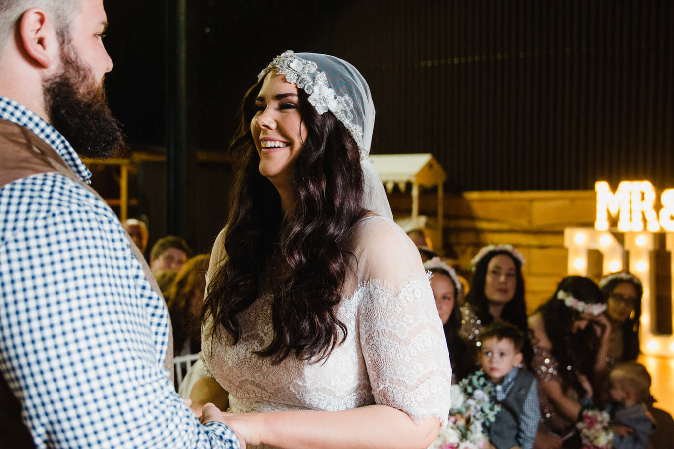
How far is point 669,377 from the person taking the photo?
319 inches

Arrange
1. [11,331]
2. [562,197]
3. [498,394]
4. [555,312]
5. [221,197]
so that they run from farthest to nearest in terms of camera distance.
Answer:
[221,197] → [562,197] → [555,312] → [498,394] → [11,331]

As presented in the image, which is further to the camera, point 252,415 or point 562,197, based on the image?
point 562,197

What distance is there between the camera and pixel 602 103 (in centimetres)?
1068

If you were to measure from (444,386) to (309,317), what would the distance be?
11.2 inches

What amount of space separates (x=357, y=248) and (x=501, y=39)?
10.7 meters

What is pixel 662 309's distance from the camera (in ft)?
32.4

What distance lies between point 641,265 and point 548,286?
1538mm

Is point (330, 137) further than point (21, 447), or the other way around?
point (330, 137)

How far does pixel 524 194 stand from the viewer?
11180mm

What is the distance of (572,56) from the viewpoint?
434 inches

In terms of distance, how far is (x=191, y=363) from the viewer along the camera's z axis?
149 inches

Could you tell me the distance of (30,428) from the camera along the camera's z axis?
98 cm

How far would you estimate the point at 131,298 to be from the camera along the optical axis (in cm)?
104

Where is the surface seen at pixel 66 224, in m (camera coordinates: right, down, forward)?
(-0.32, 0.00, 1.01)

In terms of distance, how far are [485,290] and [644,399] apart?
91 centimetres

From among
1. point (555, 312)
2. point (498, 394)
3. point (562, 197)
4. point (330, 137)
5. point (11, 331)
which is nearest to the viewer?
point (11, 331)

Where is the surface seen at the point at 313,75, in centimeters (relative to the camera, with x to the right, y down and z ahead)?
(-5, -29, 170)

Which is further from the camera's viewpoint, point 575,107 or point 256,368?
point 575,107

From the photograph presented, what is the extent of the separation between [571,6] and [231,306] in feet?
33.8

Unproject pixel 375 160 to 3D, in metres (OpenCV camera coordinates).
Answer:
(0.52, -0.86, 11.43)

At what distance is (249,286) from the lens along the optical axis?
1.78 meters

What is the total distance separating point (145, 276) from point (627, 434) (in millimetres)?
2955
